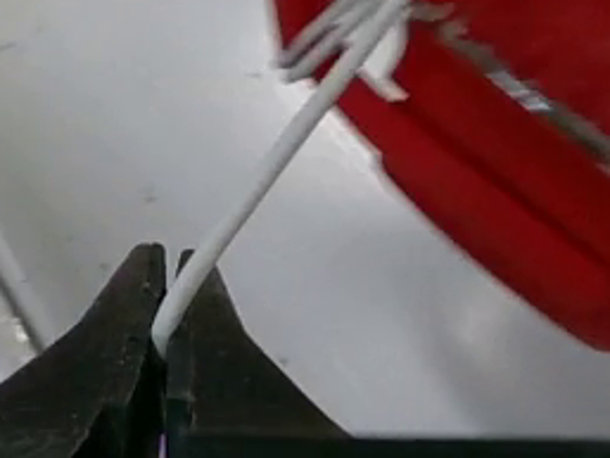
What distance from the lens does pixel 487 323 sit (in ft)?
1.295

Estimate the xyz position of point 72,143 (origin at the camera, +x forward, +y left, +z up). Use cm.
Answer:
(46.0, 11.7, 4.3)

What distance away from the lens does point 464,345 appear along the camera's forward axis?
0.395 meters

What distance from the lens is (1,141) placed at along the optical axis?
47.0cm

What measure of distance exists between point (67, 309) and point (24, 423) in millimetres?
373

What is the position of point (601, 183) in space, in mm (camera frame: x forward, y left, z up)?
(167, -51, 8)

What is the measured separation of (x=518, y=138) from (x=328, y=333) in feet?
0.813

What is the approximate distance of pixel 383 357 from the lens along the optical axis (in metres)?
0.401

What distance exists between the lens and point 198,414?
0.082 meters

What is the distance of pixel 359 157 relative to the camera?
0.423m

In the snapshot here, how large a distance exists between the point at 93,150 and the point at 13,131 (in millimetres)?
50

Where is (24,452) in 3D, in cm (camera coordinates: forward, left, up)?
(7.0, 2.1, -1.7)

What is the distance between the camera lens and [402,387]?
39.7 cm

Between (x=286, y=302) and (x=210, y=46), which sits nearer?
(x=286, y=302)

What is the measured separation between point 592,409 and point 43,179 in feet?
0.888

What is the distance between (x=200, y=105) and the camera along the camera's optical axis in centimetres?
44.7

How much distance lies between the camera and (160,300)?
116 mm

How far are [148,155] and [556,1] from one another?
0.311 meters

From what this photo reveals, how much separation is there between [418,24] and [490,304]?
239 mm
